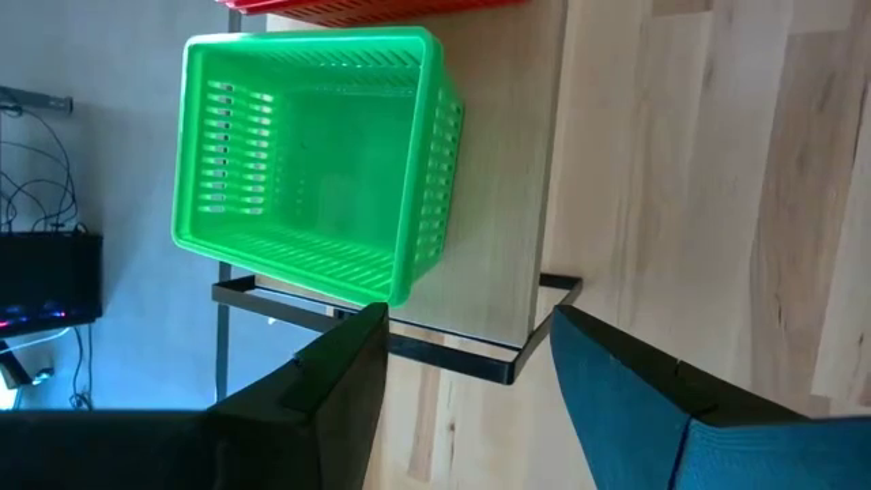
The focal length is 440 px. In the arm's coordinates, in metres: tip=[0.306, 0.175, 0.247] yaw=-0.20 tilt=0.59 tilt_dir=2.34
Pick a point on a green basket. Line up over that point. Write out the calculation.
Green basket: at (319, 134)
Spot straight below the gripper: (618, 265)
Gap right in the picture ≈ -0.150 m
Gap up in the picture ≈ 0.085 m
Picture right, in the arm's axes = (cos(yaw), sin(yaw)) = (cos(-0.20), sin(-0.20)) = (0.980, -0.199)
Picture up, in the arm's axes = (-sin(yaw), cos(yaw)) = (0.199, 0.980)
Move = gap right × picture right + gap up × picture up = -0.150 × (0.980, -0.199) + 0.085 × (0.199, 0.980) = (-0.130, 0.113) m
Target = tip + move = (0.306, 0.175) + (-0.130, 0.113) = (0.176, 0.288) m
Length of the move = √((-0.130)² + 0.113²) = 0.172 m
Lined up to begin with (within 0.02 m)? 0.172 ≥ 0.02, so no
